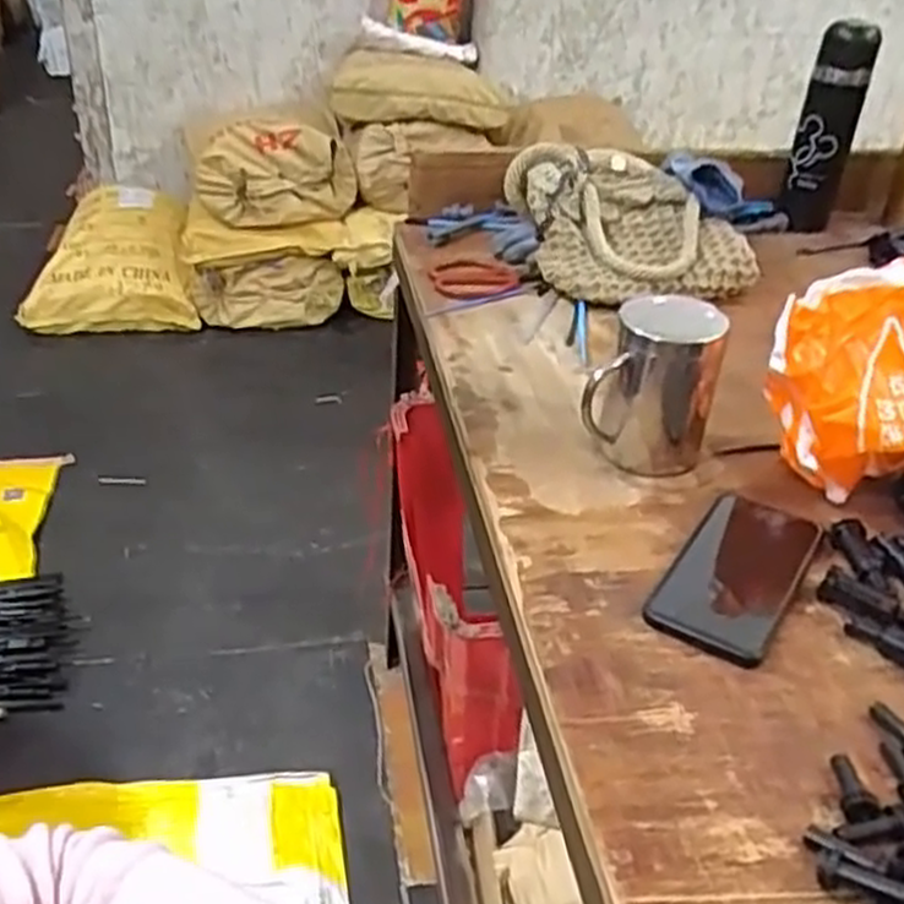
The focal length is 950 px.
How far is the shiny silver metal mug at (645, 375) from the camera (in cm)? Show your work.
Edge pixels: (674, 294), (632, 474)
Physical size ≈ 14.2 cm
Apparent size = sqrt((674 - 632)^2 + (474 - 294)^2) = 185 px
Depth = focal length * physical size / apparent size = 950 * 14.2 / 185 = 72.9 cm
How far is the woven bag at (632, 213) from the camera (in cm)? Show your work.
Edge pixels: (532, 259), (758, 260)
Physical size ≈ 24.2 cm
Apparent size = sqrt((758 - 532)^2 + (260 - 259)^2) = 226 px
Depth = focal length * physical size / apparent size = 950 * 24.2 / 226 = 101.7 cm
